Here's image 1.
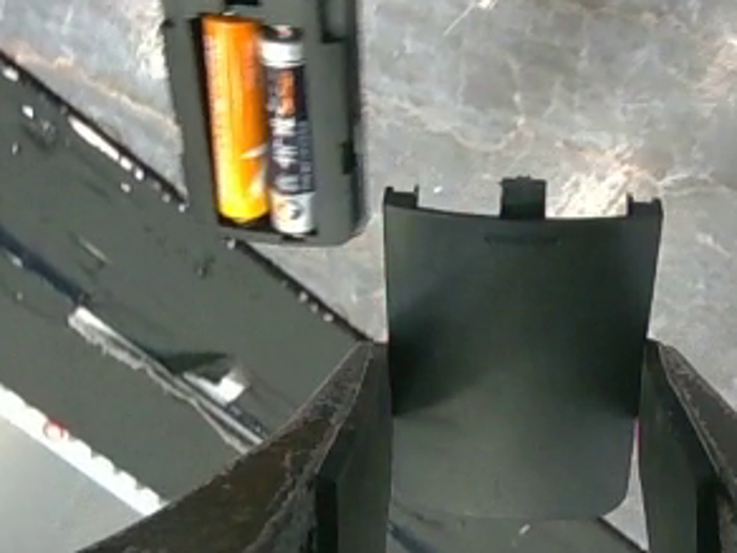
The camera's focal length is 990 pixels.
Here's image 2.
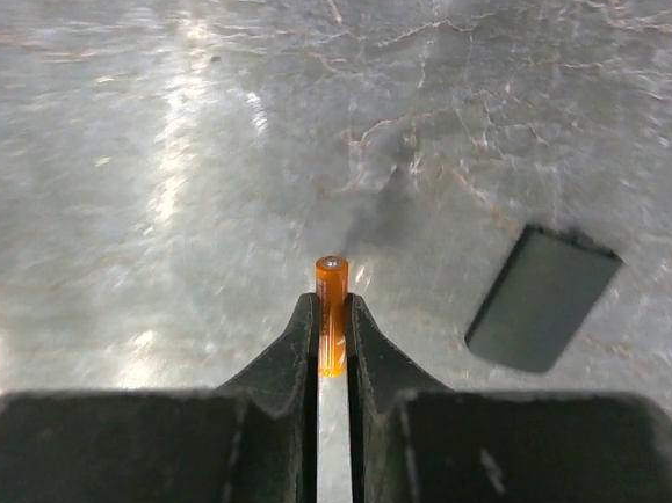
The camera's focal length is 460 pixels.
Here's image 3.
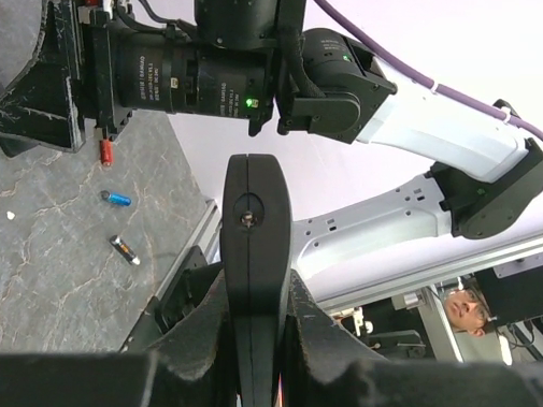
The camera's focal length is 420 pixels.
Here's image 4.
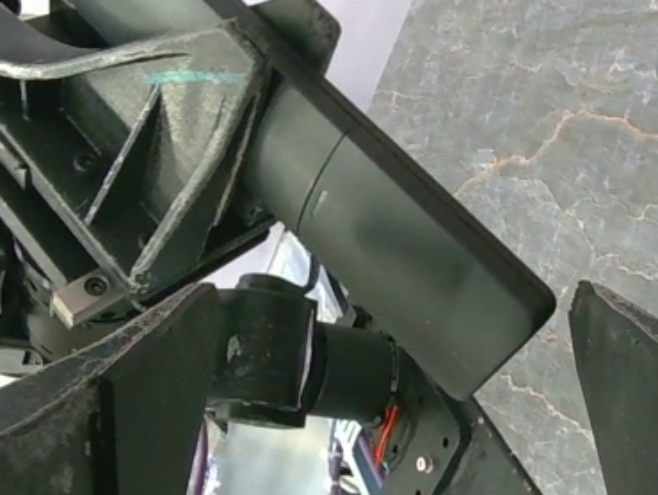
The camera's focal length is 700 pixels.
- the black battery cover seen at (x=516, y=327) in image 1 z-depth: 135 mm
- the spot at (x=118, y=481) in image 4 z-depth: 101 mm
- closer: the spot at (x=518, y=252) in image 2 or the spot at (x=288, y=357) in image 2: the spot at (x=288, y=357) in image 2
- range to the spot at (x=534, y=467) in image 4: 356 mm
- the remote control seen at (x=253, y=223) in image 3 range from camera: 82 mm
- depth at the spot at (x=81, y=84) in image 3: 287 mm
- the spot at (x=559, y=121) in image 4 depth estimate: 397 mm
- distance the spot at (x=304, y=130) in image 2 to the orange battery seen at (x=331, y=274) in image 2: 50 mm
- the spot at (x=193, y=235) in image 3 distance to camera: 659 mm
